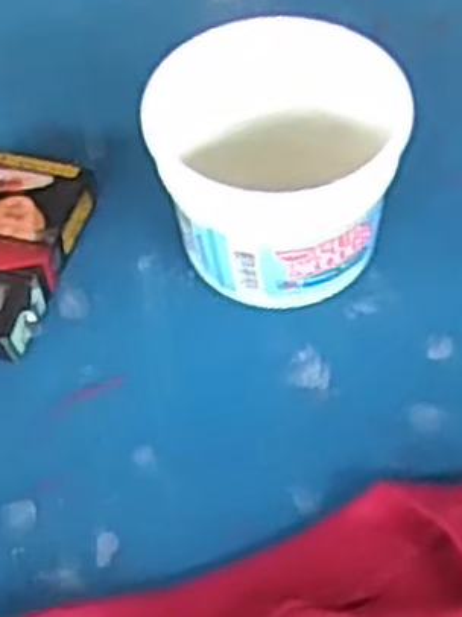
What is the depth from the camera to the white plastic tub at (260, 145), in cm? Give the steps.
Edge pixels: (277, 15), (277, 310)
Actual span across the line of sight: about 11.3 cm
Apparent span = 310 - 15 = 295 px
Focal length: about 1140 px
Distance = focal length * actual span / apparent span = 1140 * 11.3 / 295 = 43.7 cm
